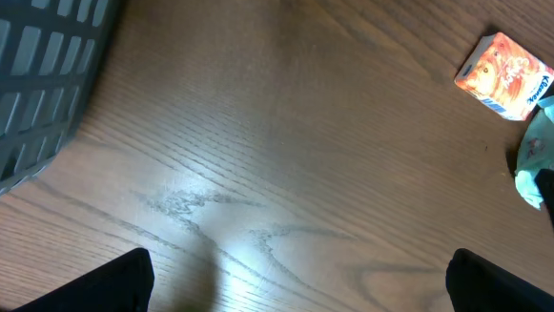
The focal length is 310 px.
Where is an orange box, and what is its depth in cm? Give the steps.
Location: (504, 77)
Edge pixels: (472, 53), (538, 100)
Size in the image = √((538 - 472)² + (100 - 53)²) = 81 px
True size ≈ 7.5 cm
Distance from the camera = focal length × true size / size in the image = 310 × 7.5 / 81 = 28.7 cm
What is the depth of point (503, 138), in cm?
32.6
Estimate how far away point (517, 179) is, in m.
0.32
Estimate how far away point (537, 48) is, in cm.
30.8
